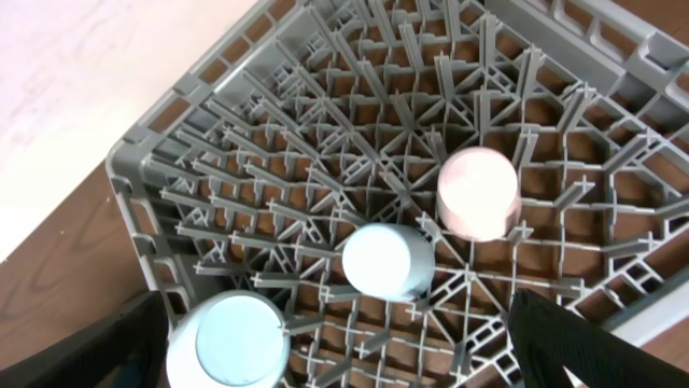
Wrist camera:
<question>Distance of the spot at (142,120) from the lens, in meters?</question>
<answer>0.442 m</answer>
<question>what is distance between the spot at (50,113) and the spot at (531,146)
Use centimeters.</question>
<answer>62.2 cm</answer>
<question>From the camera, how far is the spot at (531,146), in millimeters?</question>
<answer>294 mm</answer>
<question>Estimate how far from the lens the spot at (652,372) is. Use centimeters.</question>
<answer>5.7 cm</answer>
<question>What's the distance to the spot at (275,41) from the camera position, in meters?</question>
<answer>0.446 m</answer>
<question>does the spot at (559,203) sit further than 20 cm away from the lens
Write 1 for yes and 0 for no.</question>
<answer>1</answer>
